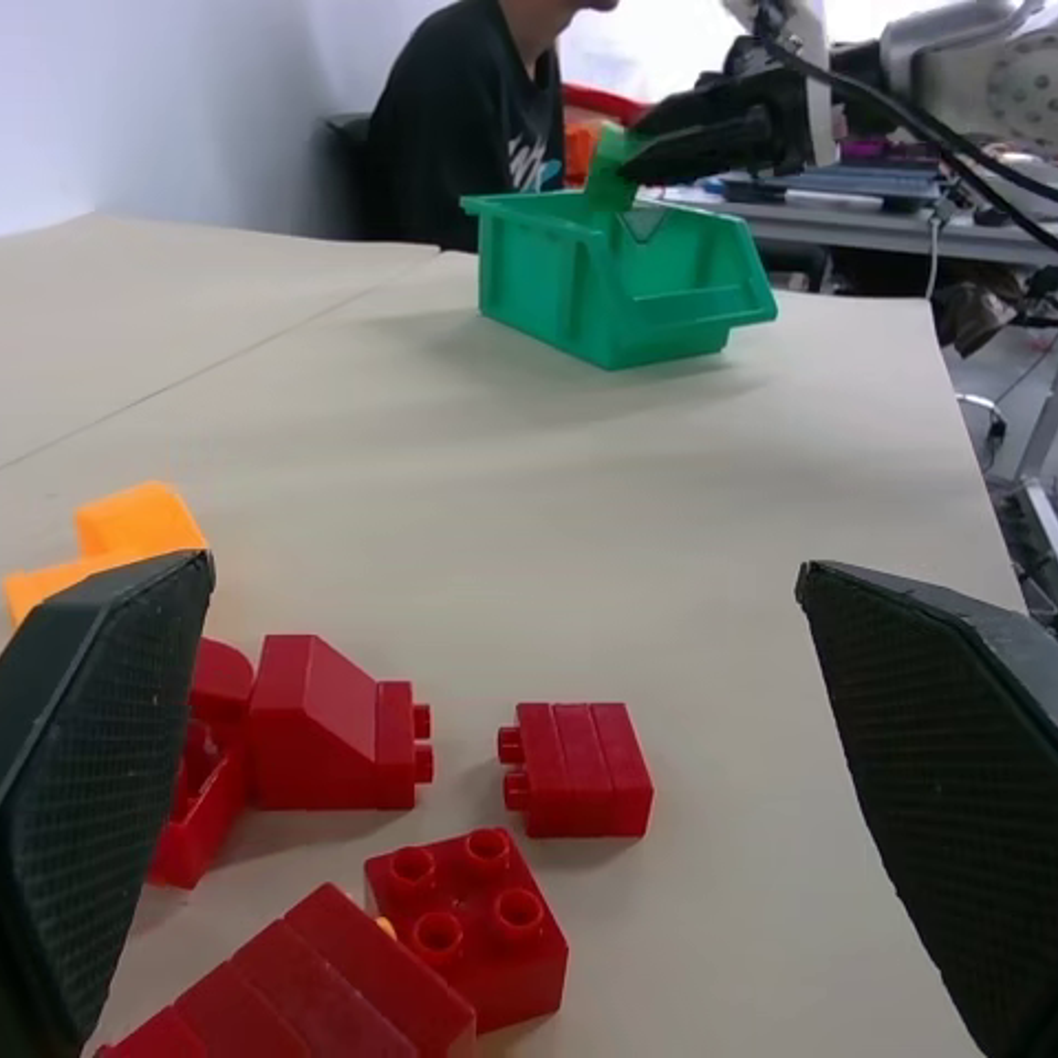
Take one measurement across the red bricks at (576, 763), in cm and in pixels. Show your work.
Real size ≈ 3.2 cm
Opposite edges: (576, 704), (576, 836)
Apparent size = 836 - 704 = 132 px
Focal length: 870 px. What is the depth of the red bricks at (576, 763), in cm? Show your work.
Distance from the camera = focal length · real size / apparent size = 870 · 3.2 / 132 = 21.1 cm
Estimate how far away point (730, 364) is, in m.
0.517
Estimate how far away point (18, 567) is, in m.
0.296
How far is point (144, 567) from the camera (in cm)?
9.2
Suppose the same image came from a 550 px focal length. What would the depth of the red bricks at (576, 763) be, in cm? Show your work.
Distance from the camera = focal length · real size / apparent size = 550 · 3.2 / 132 = 13.3 cm
